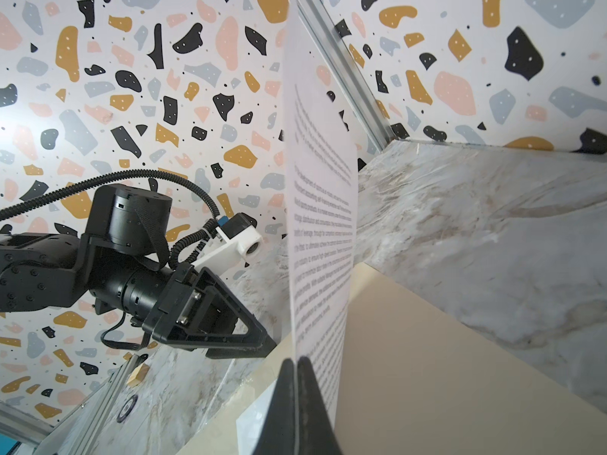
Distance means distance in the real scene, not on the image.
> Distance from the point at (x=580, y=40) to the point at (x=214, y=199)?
About 514 millimetres.
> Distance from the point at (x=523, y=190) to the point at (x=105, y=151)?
About 618 millimetres.
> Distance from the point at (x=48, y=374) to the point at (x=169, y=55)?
About 706 millimetres.
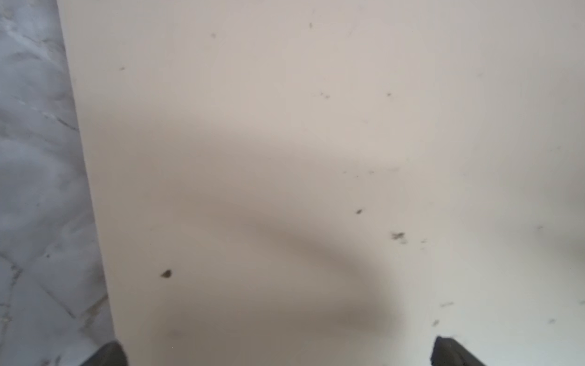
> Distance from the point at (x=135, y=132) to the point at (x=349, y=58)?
About 105 millimetres.
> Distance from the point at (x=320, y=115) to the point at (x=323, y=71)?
About 21 millimetres.
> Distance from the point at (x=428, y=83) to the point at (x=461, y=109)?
About 21 millimetres.
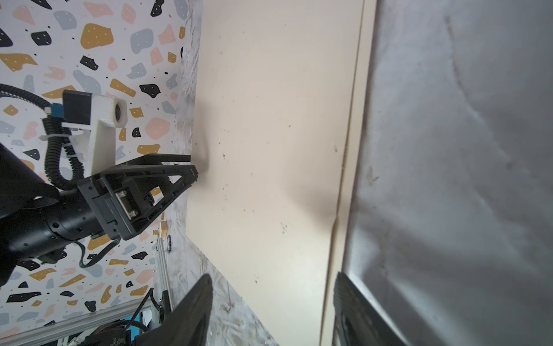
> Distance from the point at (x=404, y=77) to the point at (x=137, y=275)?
About 876 millimetres.
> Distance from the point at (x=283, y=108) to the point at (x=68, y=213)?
About 251 millimetres.
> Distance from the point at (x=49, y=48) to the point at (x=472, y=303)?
About 667 millimetres.
